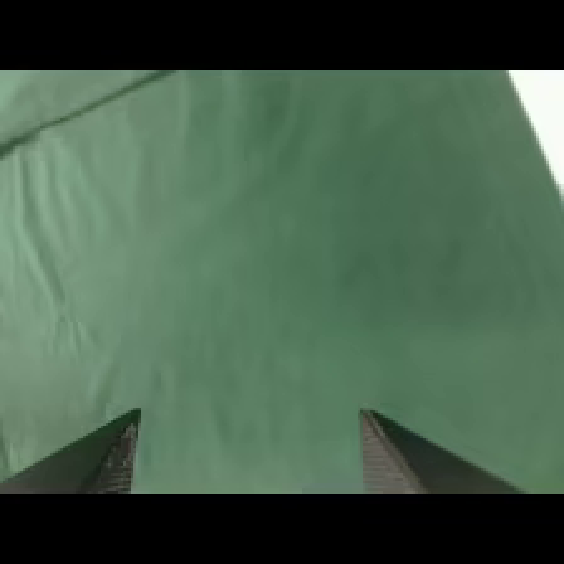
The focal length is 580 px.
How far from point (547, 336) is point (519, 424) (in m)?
0.04

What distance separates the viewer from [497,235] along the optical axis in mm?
205

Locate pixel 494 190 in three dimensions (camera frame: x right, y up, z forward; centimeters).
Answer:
(8.8, 4.3, 20.3)

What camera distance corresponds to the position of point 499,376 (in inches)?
8.45

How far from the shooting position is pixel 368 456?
185 mm

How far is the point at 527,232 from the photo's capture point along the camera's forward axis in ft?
0.65

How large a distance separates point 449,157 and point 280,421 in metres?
0.16

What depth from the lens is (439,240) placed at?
0.22 m

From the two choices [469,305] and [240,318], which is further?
[240,318]

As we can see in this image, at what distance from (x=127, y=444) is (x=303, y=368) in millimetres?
128

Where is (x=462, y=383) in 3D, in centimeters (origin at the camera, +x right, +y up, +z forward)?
(8.5, -2.8, 22.7)

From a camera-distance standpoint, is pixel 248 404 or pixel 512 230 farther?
pixel 248 404

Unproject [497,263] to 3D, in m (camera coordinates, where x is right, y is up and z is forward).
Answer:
(0.091, 0.018, 0.207)

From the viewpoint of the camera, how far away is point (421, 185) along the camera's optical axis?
0.22m

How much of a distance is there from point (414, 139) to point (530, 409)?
109 mm

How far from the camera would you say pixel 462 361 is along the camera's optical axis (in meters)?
0.23

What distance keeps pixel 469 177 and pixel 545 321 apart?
0.187 ft

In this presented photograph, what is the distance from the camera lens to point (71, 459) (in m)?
0.15

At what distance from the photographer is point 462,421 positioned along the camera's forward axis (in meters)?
0.23

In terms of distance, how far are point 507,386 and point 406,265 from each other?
60 millimetres

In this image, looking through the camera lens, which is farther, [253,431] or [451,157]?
[253,431]
